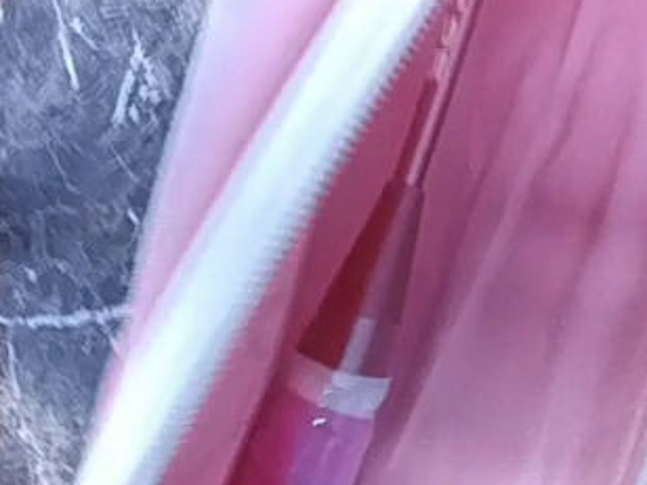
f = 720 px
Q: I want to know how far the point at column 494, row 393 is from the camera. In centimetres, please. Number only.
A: 17.6
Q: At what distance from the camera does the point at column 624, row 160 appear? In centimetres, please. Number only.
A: 16.2
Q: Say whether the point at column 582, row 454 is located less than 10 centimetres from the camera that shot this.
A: no
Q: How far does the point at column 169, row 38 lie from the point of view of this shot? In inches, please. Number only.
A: 12.0
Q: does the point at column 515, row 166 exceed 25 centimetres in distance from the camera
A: no
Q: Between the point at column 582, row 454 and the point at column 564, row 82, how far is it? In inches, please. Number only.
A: 3.6
